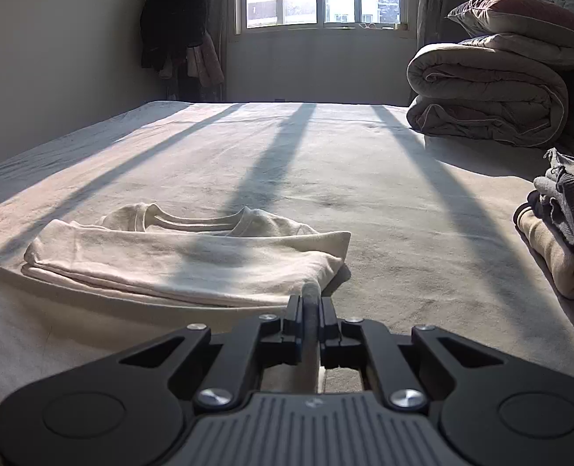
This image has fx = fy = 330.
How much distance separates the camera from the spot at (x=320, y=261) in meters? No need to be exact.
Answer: 0.29 meters
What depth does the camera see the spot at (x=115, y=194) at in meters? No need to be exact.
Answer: 0.51 meters
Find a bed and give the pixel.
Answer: (x=397, y=205)
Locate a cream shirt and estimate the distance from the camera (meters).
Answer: (x=186, y=257), 0.32 meters
